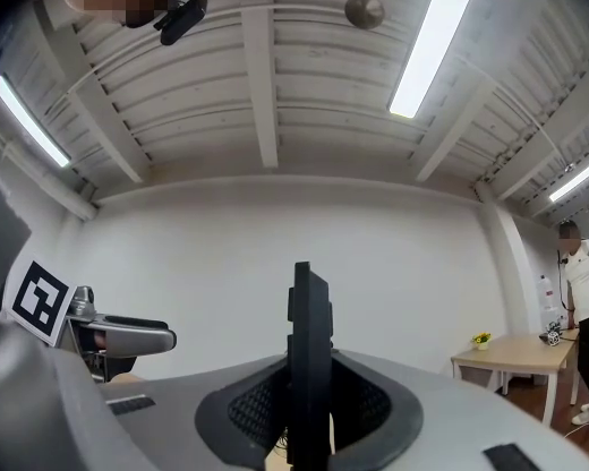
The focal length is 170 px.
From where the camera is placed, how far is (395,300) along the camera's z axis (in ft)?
4.17

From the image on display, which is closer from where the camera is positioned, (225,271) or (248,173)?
(225,271)

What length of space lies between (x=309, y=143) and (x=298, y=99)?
49.1cm

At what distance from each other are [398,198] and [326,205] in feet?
2.86

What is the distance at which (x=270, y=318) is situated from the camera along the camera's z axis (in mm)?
1224

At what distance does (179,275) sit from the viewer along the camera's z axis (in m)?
1.35

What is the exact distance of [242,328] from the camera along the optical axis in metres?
1.19

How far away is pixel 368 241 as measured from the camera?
1507mm

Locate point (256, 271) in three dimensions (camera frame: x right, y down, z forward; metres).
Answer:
(-0.315, 0.289, 1.378)

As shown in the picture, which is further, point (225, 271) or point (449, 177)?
point (449, 177)

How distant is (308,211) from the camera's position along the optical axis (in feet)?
5.32

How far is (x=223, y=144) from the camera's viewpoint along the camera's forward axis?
1741 mm

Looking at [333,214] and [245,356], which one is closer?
[245,356]

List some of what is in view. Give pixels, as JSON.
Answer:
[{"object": "keyboard", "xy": [309, 386]}]

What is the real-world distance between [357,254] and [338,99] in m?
1.43

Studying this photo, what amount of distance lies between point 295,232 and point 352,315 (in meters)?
0.86

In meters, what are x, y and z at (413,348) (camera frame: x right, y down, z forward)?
(1.035, 0.969, 1.087)

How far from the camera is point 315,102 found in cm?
138.0
